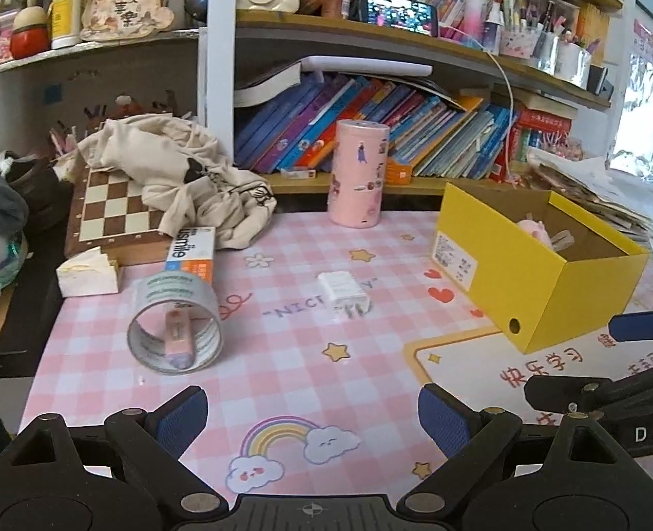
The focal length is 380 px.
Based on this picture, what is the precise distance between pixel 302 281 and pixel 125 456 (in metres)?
0.40

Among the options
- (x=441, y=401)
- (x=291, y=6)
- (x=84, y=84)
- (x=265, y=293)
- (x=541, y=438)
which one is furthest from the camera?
(x=84, y=84)

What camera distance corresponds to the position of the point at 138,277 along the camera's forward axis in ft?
1.45

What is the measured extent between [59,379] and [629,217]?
0.99 metres

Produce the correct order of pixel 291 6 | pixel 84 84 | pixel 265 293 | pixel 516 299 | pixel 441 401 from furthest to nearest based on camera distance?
pixel 84 84 → pixel 291 6 → pixel 265 293 → pixel 516 299 → pixel 441 401

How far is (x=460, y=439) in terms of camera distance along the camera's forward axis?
0.10 m

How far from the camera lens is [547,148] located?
834 millimetres

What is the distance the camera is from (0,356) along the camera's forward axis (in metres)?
0.29

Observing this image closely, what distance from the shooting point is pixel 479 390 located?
33.1 cm

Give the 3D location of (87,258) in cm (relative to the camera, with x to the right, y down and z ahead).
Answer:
(-28.2, -1.4, 38.9)

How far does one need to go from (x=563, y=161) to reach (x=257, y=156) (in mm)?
744

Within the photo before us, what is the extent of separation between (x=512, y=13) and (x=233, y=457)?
894 millimetres

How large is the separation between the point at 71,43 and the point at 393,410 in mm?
678

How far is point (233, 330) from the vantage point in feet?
1.23

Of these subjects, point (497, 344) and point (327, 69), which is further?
point (327, 69)

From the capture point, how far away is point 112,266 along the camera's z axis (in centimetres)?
39.7

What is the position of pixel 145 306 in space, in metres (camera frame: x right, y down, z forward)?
(-0.140, 0.030, 0.272)

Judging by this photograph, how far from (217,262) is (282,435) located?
0.28m

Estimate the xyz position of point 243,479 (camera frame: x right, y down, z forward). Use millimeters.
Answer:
(-58, 149, 235)

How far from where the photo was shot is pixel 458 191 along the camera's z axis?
0.47m

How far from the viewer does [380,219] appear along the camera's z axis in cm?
66.1

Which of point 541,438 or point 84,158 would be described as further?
point 84,158

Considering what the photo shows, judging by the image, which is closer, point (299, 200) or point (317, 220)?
point (317, 220)
